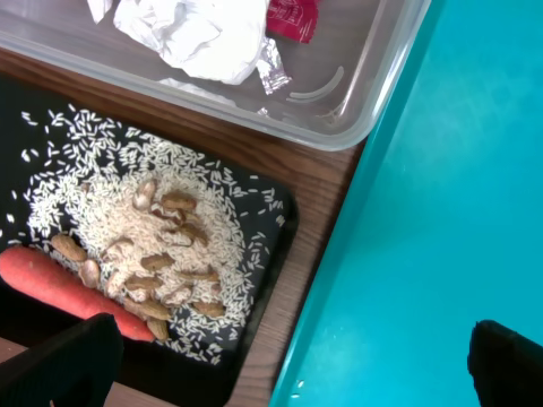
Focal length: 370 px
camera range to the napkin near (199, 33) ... 20.3 cm
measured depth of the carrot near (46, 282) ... 29.3 cm
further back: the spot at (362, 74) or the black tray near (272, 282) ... the black tray near (272, 282)
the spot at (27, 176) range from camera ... 29.6 cm
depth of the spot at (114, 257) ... 29.1 cm
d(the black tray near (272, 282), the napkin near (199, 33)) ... 17.8 cm
